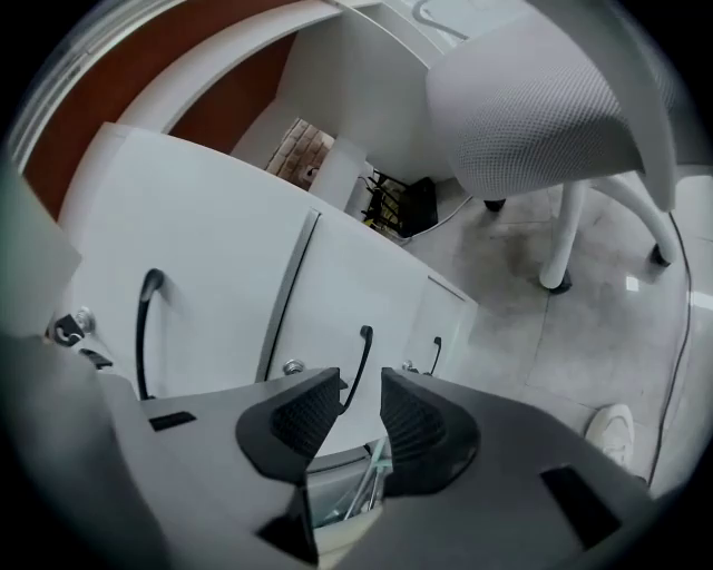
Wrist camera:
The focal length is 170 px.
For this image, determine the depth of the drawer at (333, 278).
I'd say 159 mm.
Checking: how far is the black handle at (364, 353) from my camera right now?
I'd estimate 176 mm.
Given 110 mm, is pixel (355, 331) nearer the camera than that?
No.
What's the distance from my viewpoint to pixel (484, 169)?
Approximately 118 mm.
